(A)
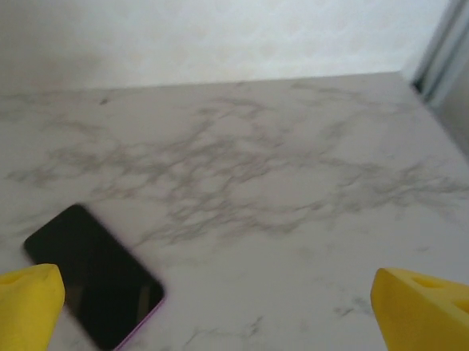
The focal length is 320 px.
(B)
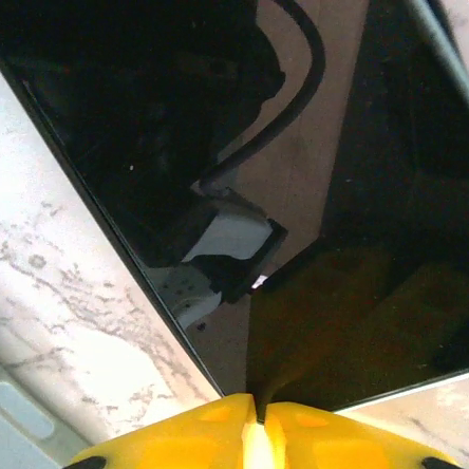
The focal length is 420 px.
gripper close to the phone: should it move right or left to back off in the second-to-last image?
right
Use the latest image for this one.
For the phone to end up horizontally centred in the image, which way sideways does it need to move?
left
